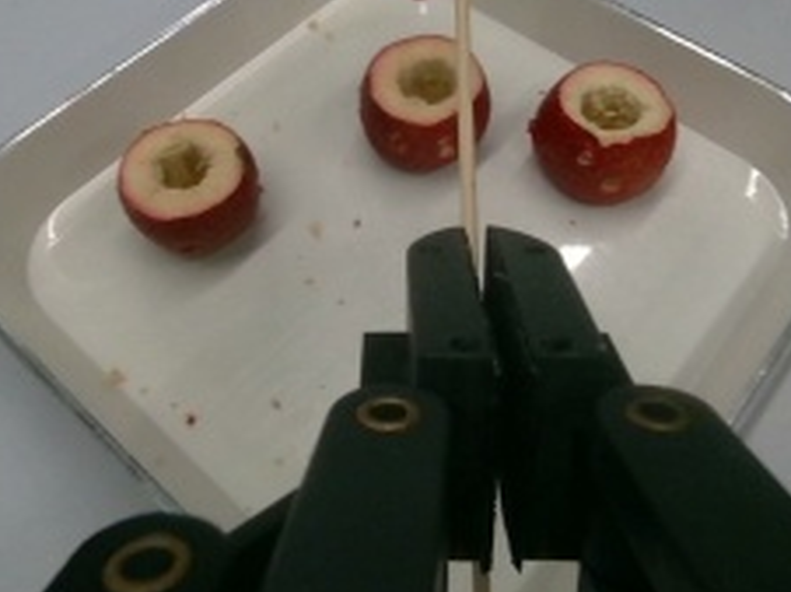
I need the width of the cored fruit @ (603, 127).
3.2 cm

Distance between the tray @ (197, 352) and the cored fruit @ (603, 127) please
9.8 cm

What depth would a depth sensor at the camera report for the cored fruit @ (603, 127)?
16.3 cm

